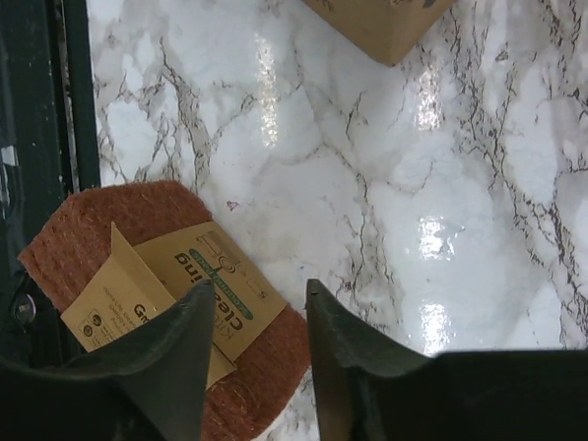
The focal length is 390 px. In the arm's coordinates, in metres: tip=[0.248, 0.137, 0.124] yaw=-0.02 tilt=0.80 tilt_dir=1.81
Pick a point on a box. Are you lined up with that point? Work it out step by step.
Box: at (389, 43)
Spot straight below the gripper: (310, 249)
Error right in the picture ~ 0.048 m
Error up in the picture ~ 0.110 m
Picture right, in the arm's axes = (cos(yaw), sin(yaw)) = (cos(-0.02), sin(-0.02)) = (1.000, -0.020)
Picture up, in the arm's axes = (-sin(yaw), cos(yaw)) = (0.020, 1.000)
Move = error right * picture right + error up * picture up = 0.048 * (1.000, -0.020) + 0.110 * (0.020, 1.000) = (0.050, 0.109) m
Goal = tip + move = (0.248, 0.137) + (0.050, 0.109) = (0.298, 0.246) m
Distance to move = sqrt(0.050**2 + 0.109**2) = 0.120 m
Lined up (within 0.02 m)? 0.120 >= 0.02, so no
